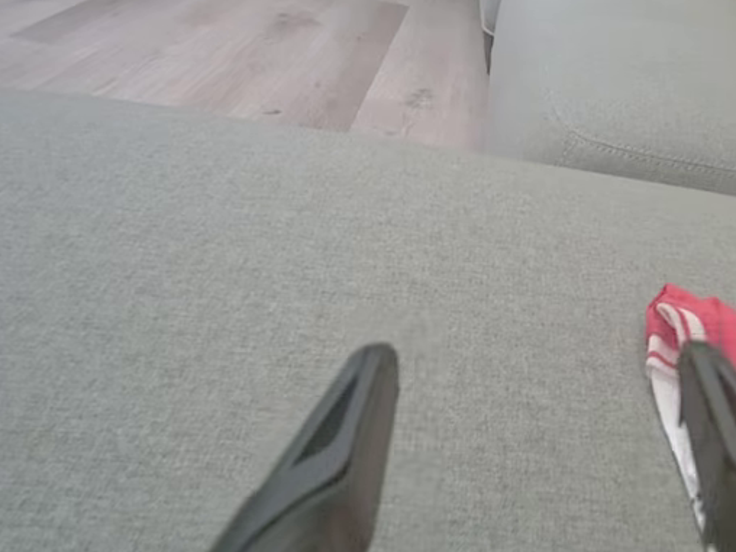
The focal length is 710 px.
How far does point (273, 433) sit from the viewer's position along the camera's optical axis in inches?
8.98

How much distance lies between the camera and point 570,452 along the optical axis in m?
0.222

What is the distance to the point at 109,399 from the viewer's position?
0.239 m

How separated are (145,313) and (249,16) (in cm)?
182.7

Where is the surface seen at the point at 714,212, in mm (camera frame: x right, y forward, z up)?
(206, 396, 40)

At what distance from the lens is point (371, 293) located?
28.9cm

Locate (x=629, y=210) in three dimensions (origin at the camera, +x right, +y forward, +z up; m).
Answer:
(0.146, 0.384, 0.038)

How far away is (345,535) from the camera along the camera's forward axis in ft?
0.271

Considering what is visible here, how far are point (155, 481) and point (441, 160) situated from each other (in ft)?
0.884

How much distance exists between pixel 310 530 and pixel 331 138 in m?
0.389

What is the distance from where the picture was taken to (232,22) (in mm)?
1892

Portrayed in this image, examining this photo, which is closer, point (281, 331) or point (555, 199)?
point (281, 331)

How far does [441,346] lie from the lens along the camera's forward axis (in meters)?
0.264

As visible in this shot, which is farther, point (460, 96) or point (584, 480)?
point (460, 96)

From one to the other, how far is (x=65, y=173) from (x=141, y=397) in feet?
0.557

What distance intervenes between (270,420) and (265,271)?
0.083m

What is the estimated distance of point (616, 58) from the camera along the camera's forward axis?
734 millimetres

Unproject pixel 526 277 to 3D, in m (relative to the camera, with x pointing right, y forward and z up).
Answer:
(0.069, 0.306, 0.000)

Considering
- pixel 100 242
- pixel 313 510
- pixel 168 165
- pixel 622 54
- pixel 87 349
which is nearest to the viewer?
pixel 313 510

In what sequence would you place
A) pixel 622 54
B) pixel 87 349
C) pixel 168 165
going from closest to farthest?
pixel 87 349
pixel 168 165
pixel 622 54

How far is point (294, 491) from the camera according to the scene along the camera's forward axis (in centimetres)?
8.0

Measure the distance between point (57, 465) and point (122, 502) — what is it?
0.024 m

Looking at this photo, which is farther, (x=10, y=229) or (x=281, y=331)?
(x=10, y=229)
